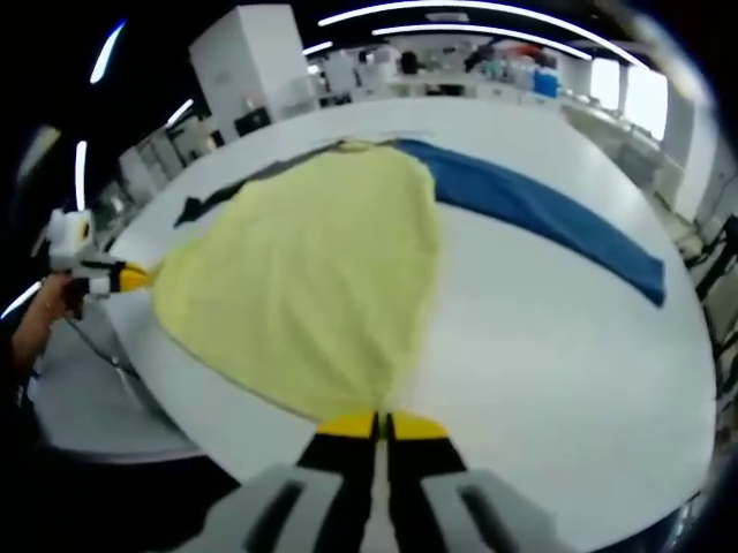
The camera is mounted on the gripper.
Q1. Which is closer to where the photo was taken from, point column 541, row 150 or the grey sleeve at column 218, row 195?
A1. point column 541, row 150

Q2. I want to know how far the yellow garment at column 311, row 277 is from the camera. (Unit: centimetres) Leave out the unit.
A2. 18.8

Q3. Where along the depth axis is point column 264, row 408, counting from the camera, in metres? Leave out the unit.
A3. 0.136

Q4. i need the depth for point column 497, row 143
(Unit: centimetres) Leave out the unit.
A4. 32.0

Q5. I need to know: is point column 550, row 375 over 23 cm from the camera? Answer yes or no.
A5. No.

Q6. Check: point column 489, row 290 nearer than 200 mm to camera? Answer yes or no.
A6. Yes.

